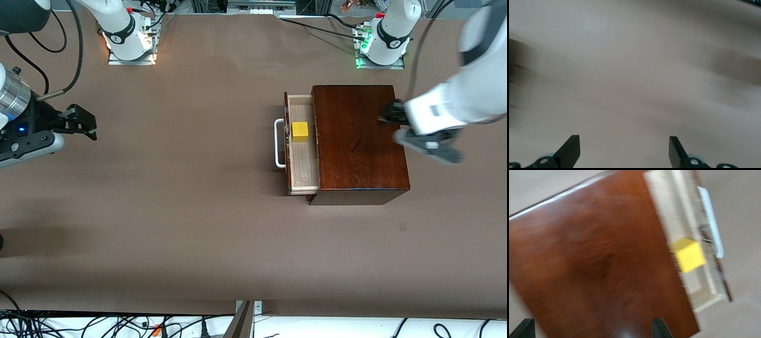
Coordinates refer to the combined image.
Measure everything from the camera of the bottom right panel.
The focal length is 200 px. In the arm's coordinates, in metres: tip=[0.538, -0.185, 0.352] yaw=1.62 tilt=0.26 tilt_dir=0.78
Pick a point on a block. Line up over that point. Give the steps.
Block: pixel (689, 254)
Spot straight below the gripper: (582, 262)
Offset right in the picture ≈ 0.210 m
Offset up in the picture ≈ -0.019 m (as if seen from straight overhead; perspective puts the point's pixel above the landing spot)
Picture right, in the arm's axes = (cos(yaw), sin(yaw)) = (cos(1.62), sin(1.62)) = (-0.049, 0.999)
Picture up, in the arm's axes = (-sin(yaw), cos(yaw)) = (-0.999, -0.049)
Move = offset right · picture right + offset up · picture up = 0.210 · (-0.049, 0.999) + (-0.019) · (-0.999, -0.049) = (0.009, 0.211) m
Goal = tip + move = (0.538, -0.185) + (0.009, 0.211) = (0.547, 0.026) m
Distance to move = √(0.009² + 0.211²) = 0.211 m
Lined up before moving (within 0.02 m)? 0.211 ≥ 0.02, so no
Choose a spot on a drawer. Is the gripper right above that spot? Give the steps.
Drawer: pixel (674, 199)
Spot straight below the gripper: (582, 262)
Offset right in the picture ≈ 0.187 m
Offset up in the picture ≈ 0.087 m
Picture right, in the arm's axes = (cos(yaw), sin(yaw)) = (cos(1.62), sin(1.62)) = (-0.049, 0.999)
Picture up, in the arm's axes = (-sin(yaw), cos(yaw)) = (-0.999, -0.049)
Move = offset right · picture right + offset up · picture up = 0.187 · (-0.049, 0.999) + 0.087 · (-0.999, -0.049) = (-0.096, 0.183) m
Goal = tip + move = (0.538, -0.185) + (-0.096, 0.183) = (0.442, -0.002) m
Distance to move = √((-0.096)² + 0.183²) = 0.207 m
Lined up (within 0.02 m)? 0.207 ≥ 0.02, so no
